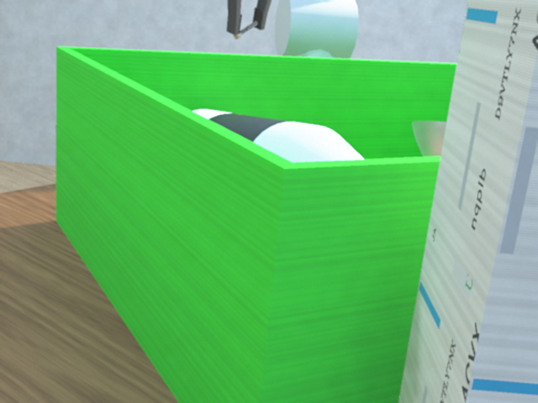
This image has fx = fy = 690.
What is the distance between the camera and the point at (76, 277)? Tell me briefly. -> Somewhere near 398 mm.
Along the viewing direction, how far away is the point at (334, 194)? Tell me briefly. -> Looks like 212 mm.
Which of the two, the point at (265, 41) or the point at (24, 373), is further from the camera? Answer in a sentence. -> The point at (265, 41) is deeper.
Find the distance between the point at (24, 373) and the point at (213, 288). Tell me briefly. -> Roughly 108 mm in a straight line.
Is the point at (409, 175) nearer the camera than the point at (440, 330), or is it the reverse? Answer in a sentence. -> The point at (440, 330) is the nearer one.
How distant is the point at (76, 277) from the point at (334, 194)? Tell me briefly. -> Best guess: 232 mm.
